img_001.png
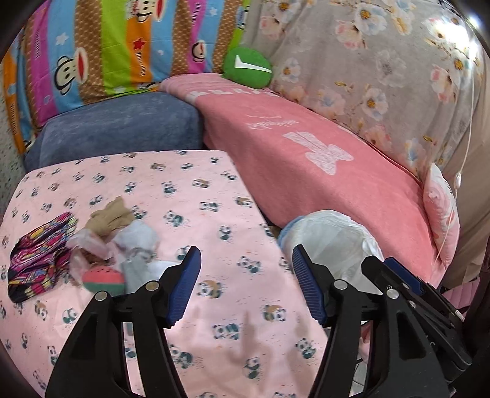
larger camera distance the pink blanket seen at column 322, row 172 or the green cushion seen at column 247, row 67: the green cushion
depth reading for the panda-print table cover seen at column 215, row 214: 35.1 cm
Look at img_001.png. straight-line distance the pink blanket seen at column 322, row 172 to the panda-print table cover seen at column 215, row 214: 32.6 cm
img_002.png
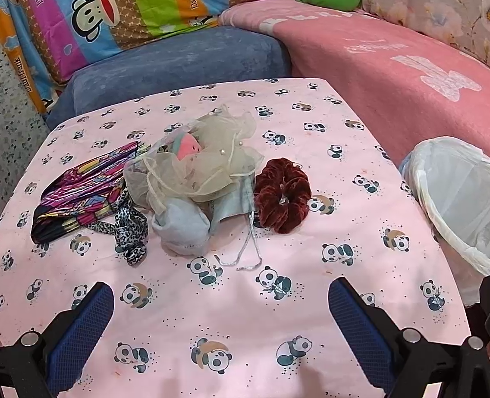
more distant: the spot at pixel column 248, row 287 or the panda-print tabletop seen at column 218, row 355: the spot at pixel column 248, row 287
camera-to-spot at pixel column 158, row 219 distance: 24.9 cm
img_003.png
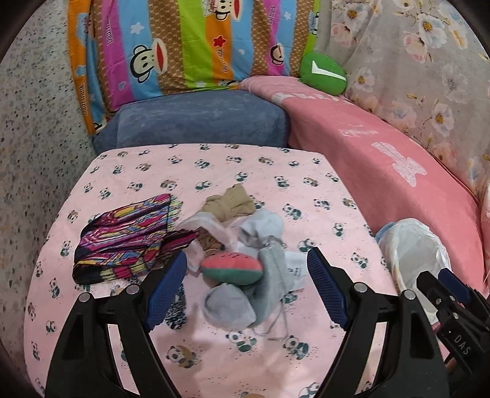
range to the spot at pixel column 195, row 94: 84.8 cm
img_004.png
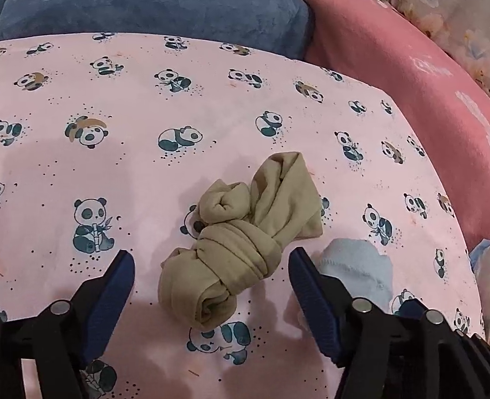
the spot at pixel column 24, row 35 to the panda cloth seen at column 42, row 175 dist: 33.0 cm
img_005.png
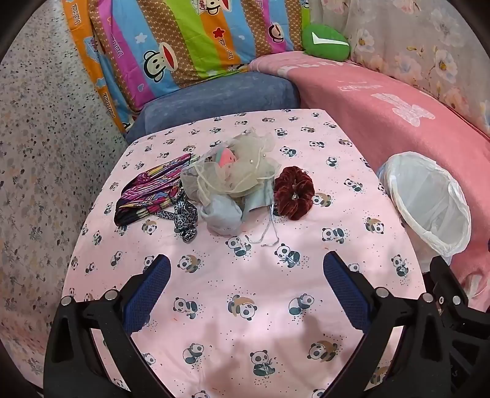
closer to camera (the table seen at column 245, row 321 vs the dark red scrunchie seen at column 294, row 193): the table
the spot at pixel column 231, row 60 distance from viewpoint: 90.6 cm
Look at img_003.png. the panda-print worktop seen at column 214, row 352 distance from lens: 16.5 cm
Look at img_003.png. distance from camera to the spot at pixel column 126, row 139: 51.2 cm
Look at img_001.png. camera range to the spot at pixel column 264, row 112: 74.8 cm
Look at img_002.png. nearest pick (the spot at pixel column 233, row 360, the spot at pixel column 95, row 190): the spot at pixel column 233, row 360
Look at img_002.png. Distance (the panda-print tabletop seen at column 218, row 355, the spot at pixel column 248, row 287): 7.3 cm
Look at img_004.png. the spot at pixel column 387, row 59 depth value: 45.0 cm
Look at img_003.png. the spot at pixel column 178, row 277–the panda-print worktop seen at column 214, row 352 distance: 15.0 cm
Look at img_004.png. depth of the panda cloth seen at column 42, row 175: 14.2 cm
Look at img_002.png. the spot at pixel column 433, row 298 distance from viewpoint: 21.6 cm
